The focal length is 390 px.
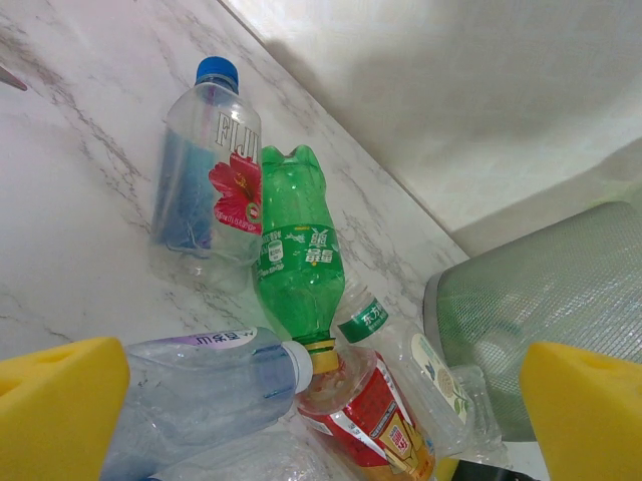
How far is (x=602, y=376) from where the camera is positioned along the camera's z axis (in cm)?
7.4

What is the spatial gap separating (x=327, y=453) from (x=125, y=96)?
0.281 metres

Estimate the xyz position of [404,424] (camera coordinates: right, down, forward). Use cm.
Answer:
(5.6, 12.2, 25.6)

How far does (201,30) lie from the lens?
347mm

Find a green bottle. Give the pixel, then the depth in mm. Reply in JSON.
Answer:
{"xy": [296, 257], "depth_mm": 254}

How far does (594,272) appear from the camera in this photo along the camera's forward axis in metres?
0.348

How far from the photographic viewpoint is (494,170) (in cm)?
53.1

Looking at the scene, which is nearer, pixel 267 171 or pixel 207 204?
pixel 207 204

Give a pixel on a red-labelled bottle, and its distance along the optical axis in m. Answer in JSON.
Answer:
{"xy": [372, 416], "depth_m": 0.240}

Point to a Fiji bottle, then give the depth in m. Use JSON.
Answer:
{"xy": [207, 170], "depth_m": 0.222}

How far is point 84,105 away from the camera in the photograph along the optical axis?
23.6cm

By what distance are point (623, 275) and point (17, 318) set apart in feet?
1.381

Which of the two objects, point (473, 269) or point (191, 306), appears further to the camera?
point (473, 269)

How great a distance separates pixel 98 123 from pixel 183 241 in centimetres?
10.1

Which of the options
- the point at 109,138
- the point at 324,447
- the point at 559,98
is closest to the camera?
the point at 109,138

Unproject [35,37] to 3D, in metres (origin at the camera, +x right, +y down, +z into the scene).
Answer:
(-0.167, -0.118, 0.229)

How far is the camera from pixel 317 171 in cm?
29.3

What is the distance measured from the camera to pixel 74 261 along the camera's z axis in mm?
200

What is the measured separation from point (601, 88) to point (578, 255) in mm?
196

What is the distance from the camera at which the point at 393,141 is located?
0.509m
